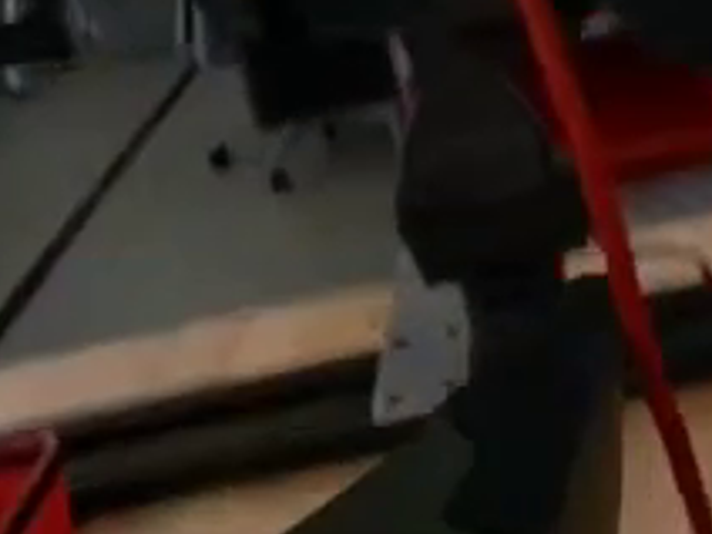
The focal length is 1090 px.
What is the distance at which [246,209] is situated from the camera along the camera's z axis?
295.1cm

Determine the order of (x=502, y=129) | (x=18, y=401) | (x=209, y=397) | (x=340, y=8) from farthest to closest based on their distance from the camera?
(x=18, y=401)
(x=209, y=397)
(x=502, y=129)
(x=340, y=8)

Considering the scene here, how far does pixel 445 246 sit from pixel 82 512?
239 millimetres

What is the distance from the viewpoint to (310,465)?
23.46 inches

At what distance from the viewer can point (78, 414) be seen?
679 millimetres

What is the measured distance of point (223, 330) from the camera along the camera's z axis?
758 mm

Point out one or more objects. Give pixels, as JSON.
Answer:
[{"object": "red strand", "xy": [609, 246]}]

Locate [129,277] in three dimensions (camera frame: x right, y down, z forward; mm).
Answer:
(-512, 15, 2767)

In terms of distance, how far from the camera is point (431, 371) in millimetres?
593

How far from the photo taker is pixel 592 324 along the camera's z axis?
91mm

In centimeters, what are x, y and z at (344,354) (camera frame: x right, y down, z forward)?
(-0.4, 5.1, 67.8)

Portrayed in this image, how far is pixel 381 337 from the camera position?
0.68 meters

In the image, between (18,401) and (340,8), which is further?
(18,401)

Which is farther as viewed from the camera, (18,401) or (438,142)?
(18,401)

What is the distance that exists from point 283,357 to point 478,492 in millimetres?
636

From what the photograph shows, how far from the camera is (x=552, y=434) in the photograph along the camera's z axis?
0.07m

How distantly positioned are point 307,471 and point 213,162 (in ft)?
9.21

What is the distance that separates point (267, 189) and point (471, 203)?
2.56 m
